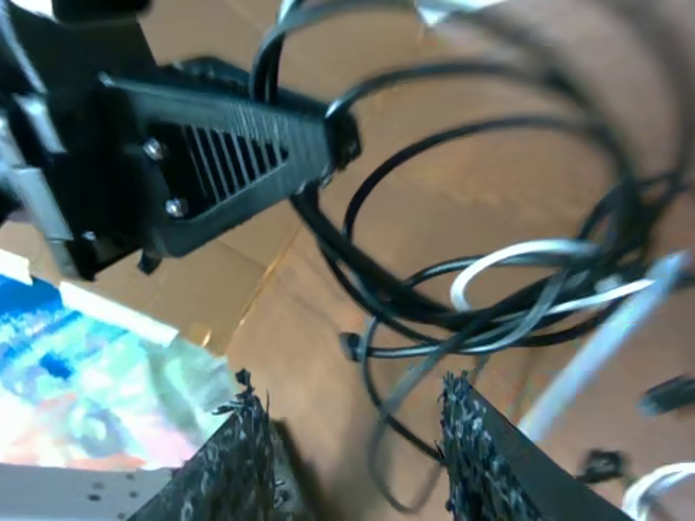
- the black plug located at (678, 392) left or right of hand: right
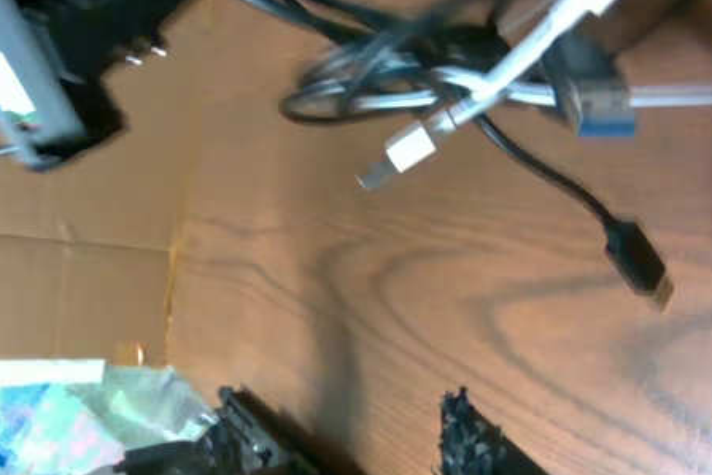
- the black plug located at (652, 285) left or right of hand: right
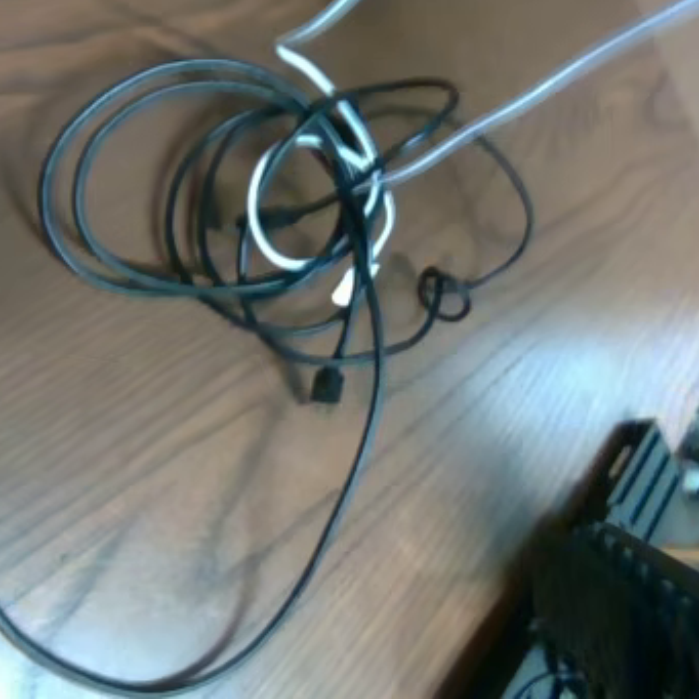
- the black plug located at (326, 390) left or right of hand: right
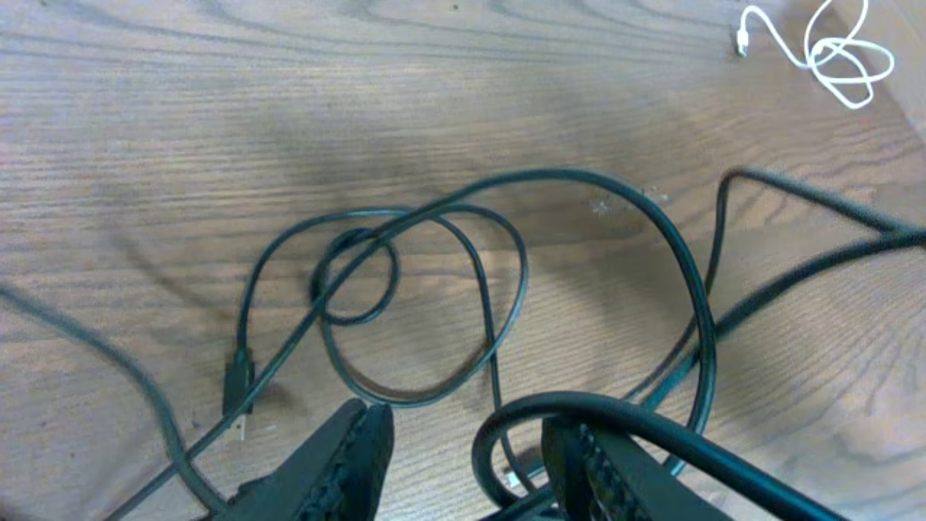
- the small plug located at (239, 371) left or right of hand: left
